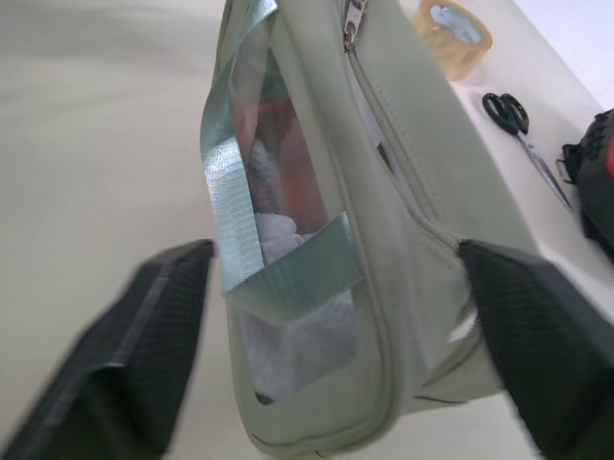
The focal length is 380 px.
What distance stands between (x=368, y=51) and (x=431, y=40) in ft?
1.156

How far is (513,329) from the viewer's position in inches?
3.01

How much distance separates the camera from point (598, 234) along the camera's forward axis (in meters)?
0.401

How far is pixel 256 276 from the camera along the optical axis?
4.88 inches

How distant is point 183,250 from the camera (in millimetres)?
88

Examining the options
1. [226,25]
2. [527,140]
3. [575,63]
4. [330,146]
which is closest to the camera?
[330,146]

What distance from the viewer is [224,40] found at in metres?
0.178

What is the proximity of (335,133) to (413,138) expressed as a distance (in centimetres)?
3.2

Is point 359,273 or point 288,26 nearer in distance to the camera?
point 359,273

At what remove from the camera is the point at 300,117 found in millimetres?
137

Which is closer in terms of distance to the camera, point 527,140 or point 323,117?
point 323,117

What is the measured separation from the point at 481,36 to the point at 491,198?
1.449ft

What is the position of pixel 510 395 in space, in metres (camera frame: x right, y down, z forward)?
(0.043, 0.034, 0.078)

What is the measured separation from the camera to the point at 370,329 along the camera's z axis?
0.094 metres

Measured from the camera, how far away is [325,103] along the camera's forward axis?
127 mm

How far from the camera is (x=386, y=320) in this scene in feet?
0.303

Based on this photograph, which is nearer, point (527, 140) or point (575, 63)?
point (527, 140)

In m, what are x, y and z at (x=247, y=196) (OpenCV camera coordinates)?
(-0.025, -0.015, 0.173)

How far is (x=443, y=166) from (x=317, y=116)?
1.84 inches

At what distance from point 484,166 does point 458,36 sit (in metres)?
0.415

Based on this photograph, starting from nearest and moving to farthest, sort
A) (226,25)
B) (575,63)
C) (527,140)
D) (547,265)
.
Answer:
1. (547,265)
2. (226,25)
3. (527,140)
4. (575,63)

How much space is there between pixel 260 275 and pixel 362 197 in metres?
0.041

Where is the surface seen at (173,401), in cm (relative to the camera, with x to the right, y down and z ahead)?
(-2.4, 3.2, 7.1)
